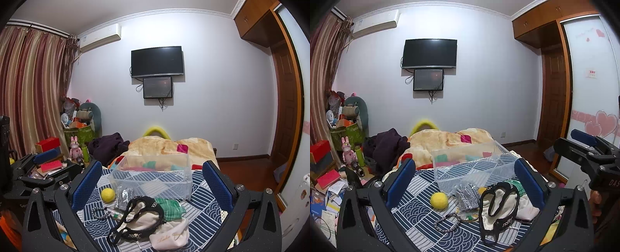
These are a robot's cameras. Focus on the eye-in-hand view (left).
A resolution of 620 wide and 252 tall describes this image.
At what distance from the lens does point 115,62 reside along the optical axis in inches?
64.69

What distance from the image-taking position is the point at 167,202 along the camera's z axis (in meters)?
0.253

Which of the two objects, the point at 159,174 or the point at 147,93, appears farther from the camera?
the point at 147,93

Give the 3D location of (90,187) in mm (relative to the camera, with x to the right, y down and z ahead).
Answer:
(-51, 49, 82)

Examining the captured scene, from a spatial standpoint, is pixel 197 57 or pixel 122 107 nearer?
pixel 197 57

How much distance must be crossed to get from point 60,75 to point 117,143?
1.870 metres

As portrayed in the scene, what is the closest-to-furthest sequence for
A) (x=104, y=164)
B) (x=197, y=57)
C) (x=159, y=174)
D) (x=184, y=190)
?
(x=184, y=190) < (x=159, y=174) < (x=104, y=164) < (x=197, y=57)

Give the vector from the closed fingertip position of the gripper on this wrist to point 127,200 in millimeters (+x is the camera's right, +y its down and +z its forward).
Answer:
(-64, 152, 143)

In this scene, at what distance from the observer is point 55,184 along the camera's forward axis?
0.086 m

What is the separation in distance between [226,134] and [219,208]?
63.60 inches

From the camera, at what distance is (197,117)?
1589 millimetres

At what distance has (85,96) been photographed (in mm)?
1883

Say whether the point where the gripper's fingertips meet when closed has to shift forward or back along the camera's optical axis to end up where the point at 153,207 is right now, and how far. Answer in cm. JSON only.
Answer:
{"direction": "forward", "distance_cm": 8.6}

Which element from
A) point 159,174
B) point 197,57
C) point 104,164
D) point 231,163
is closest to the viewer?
point 159,174

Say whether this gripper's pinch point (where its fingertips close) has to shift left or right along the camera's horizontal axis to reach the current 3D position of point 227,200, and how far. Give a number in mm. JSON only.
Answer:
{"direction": "right", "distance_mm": 53}

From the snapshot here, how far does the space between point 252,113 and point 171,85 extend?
1.354 m

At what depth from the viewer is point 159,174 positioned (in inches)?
17.58

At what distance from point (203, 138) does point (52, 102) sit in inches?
94.50

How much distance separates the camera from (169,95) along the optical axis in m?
1.532

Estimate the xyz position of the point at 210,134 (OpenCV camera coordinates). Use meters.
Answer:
(0.861, 0.088, 1.598)

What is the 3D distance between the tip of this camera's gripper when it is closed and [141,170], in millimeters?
386

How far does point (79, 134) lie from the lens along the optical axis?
4.923 feet

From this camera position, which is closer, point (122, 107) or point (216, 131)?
point (216, 131)

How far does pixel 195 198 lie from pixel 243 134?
1770 mm

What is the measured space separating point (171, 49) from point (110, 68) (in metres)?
1.000

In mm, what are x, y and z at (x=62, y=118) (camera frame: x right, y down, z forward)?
(-1532, -182, 1632)

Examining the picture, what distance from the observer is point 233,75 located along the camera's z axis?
1321 millimetres
